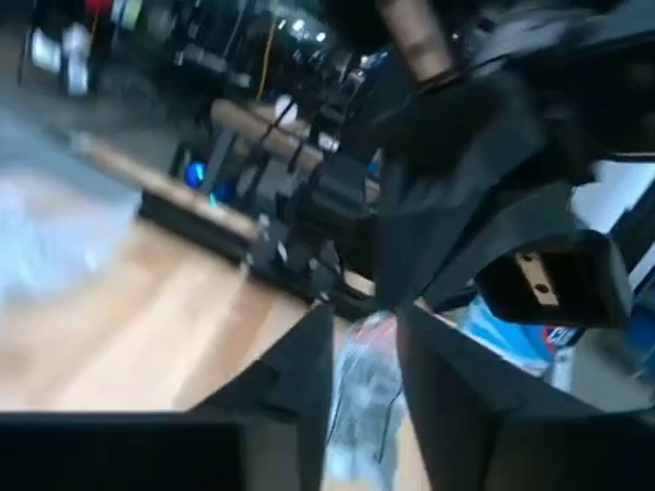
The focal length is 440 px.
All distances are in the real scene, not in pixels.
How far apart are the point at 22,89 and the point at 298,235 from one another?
12.005ft

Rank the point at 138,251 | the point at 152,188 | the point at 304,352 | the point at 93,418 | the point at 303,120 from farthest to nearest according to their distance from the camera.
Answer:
1. the point at 303,120
2. the point at 152,188
3. the point at 138,251
4. the point at 304,352
5. the point at 93,418

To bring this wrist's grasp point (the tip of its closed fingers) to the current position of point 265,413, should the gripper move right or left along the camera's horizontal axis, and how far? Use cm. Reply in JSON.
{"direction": "left", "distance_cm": 1.8}

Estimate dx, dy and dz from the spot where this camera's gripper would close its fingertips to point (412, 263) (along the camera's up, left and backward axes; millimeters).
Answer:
(14, -16, -26)

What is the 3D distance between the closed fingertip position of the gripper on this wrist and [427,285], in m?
0.038

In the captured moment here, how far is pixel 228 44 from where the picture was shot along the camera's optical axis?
373.2cm

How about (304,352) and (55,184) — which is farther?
(55,184)

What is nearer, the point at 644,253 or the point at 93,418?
the point at 93,418

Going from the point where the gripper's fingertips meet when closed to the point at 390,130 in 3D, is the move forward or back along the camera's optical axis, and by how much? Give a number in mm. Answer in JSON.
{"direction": "forward", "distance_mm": 45}

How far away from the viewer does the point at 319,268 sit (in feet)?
1.997

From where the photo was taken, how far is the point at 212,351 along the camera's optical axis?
41.1 cm

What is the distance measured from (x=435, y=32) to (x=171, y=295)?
38.9 cm

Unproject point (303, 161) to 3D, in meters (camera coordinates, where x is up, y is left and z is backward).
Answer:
(0.338, 0.097, -1.787)

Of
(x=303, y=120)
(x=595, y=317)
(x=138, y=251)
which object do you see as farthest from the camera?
(x=303, y=120)

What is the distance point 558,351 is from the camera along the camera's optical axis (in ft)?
1.593

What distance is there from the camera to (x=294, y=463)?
5.1cm

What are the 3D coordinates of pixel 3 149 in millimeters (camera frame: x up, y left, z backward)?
(103, 346, -467)

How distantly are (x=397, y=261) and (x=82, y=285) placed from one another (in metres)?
0.366

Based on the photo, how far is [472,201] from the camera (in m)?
0.144

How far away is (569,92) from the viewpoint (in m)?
0.154

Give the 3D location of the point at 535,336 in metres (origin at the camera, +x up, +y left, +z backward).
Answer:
(-0.097, -0.222, -0.469)

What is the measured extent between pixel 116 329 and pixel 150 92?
13.323 feet

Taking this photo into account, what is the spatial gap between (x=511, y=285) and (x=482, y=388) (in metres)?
0.154

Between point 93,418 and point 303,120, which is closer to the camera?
point 93,418

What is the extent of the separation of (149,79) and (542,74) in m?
4.309

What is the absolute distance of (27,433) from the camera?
3.5 centimetres

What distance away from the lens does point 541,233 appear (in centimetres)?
16.2
